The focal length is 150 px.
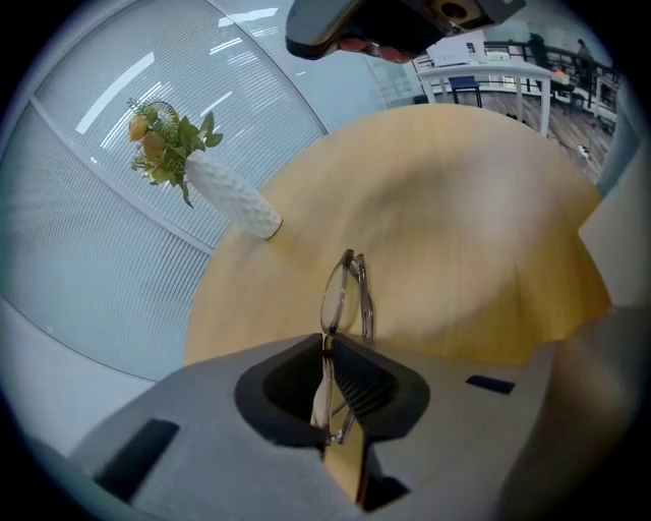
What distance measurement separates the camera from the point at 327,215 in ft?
0.730

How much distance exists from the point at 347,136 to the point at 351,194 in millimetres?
329

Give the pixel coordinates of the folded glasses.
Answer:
(346, 290)

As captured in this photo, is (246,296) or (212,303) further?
(212,303)

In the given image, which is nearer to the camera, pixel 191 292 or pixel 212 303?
pixel 212 303

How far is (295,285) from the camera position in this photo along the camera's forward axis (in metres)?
0.186

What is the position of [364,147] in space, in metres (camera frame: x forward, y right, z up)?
(0.284, 0.085, 0.244)

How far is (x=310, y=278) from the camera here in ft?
0.578

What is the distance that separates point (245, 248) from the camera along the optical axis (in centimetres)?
35.1

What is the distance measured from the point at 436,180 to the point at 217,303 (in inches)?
17.86

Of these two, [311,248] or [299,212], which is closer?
[311,248]

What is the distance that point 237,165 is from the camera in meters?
0.656

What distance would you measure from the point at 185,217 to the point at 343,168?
0.770m

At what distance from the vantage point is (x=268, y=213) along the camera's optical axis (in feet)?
0.905

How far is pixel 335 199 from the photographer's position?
0.232 metres

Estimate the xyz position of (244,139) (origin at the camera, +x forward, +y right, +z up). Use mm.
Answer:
(626, -423, 626)

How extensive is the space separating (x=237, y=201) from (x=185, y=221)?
0.638 m

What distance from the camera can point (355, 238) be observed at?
0.167 metres
